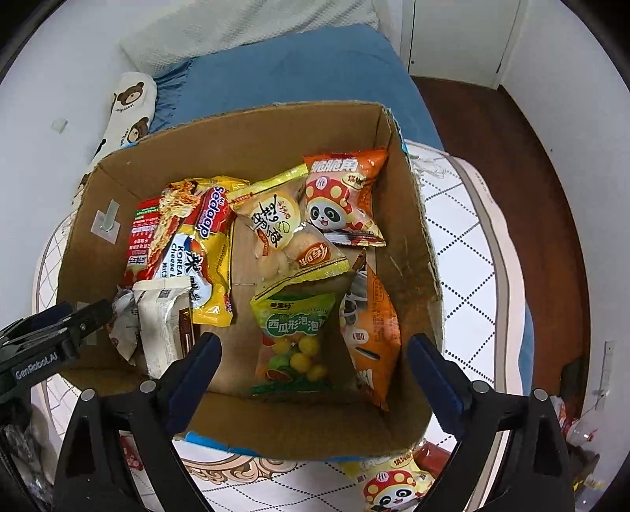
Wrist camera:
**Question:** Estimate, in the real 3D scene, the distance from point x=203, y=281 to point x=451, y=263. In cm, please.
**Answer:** 24.6

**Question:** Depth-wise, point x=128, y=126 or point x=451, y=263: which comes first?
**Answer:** point x=451, y=263

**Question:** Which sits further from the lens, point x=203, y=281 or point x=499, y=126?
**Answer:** point x=499, y=126

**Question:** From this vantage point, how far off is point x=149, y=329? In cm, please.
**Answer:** 18.4

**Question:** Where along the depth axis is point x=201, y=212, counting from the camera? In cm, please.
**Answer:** 22.8

